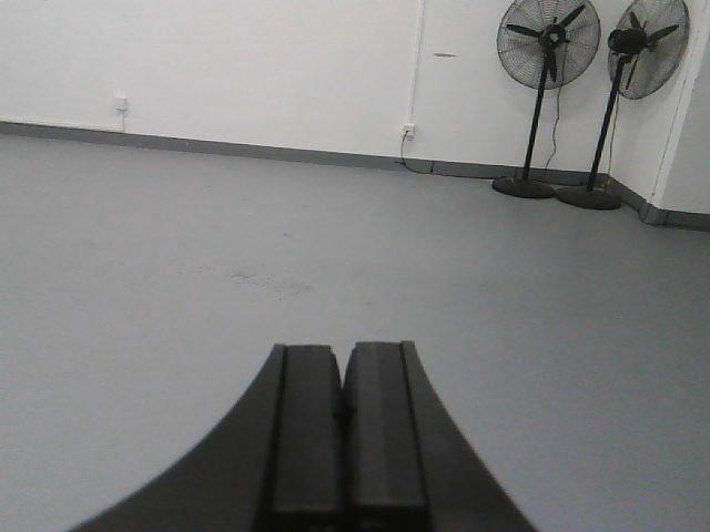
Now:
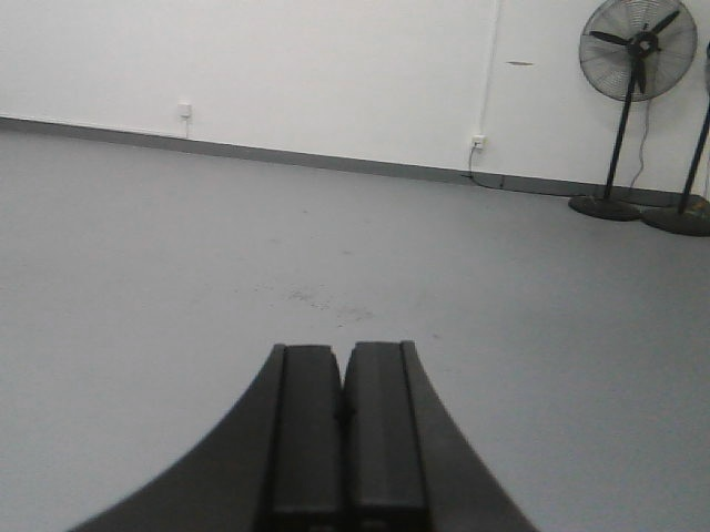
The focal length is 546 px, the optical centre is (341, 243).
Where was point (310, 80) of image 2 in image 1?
[245, 72]
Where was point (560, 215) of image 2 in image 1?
[485, 196]
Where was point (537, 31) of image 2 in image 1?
[458, 25]
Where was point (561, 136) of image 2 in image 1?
[484, 123]
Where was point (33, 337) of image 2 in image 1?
out of view
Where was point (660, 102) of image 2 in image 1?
[569, 89]
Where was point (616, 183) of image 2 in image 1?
[533, 165]
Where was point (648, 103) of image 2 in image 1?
[559, 91]
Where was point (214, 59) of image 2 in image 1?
[148, 52]
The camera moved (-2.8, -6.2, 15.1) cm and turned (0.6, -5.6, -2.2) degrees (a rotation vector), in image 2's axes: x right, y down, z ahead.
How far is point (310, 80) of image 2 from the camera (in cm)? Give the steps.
Same point in image 1: (245, 72)
Lens distortion: small
With the camera's turn undone = (245, 72) rotated by (-0.6, 5.6, 2.2) degrees = (306, 78)
Disparity in x = 306 - 310 = -4 px, too small to triangulate
Depth by eye ≈ 367.2 cm
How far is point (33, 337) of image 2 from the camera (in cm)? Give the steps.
Same point in image 1: out of view, so can't triangulate
Depth by eye ≈ 172.7 cm
